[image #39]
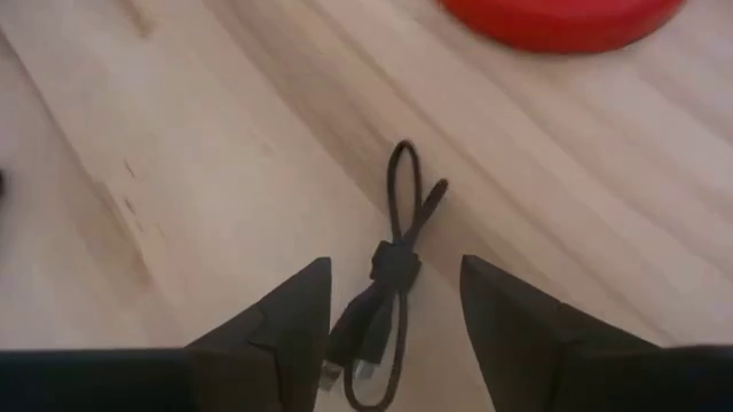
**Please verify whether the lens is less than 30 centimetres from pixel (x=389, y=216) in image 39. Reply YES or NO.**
YES

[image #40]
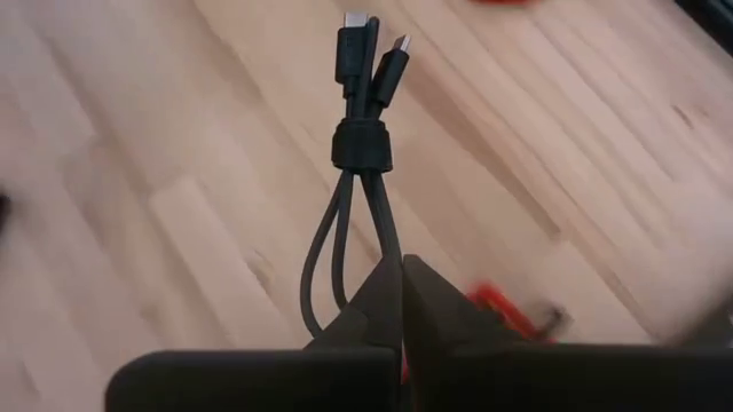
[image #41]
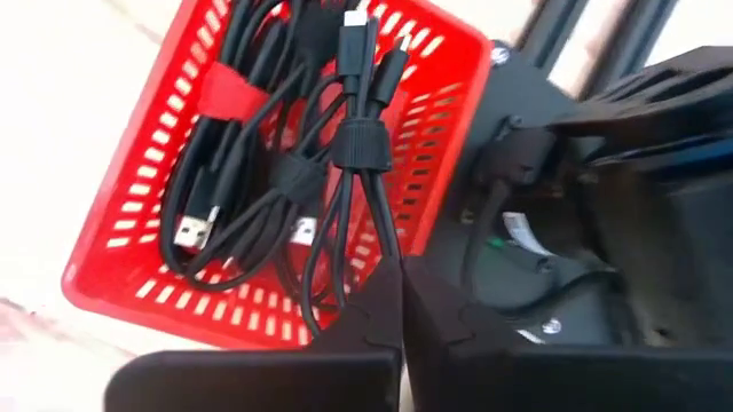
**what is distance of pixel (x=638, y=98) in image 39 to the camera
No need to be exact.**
18 centimetres

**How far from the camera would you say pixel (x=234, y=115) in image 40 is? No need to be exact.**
34 centimetres

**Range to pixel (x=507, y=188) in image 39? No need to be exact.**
18 centimetres

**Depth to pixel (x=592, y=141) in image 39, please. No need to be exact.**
18 centimetres

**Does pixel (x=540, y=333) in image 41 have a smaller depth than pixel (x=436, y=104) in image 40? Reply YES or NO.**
YES

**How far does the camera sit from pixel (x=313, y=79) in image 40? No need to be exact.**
34 centimetres

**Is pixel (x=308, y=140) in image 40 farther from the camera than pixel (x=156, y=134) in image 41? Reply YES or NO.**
YES

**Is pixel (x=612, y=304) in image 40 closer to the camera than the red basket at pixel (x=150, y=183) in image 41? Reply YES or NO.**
NO

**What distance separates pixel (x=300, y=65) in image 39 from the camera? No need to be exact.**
21 centimetres

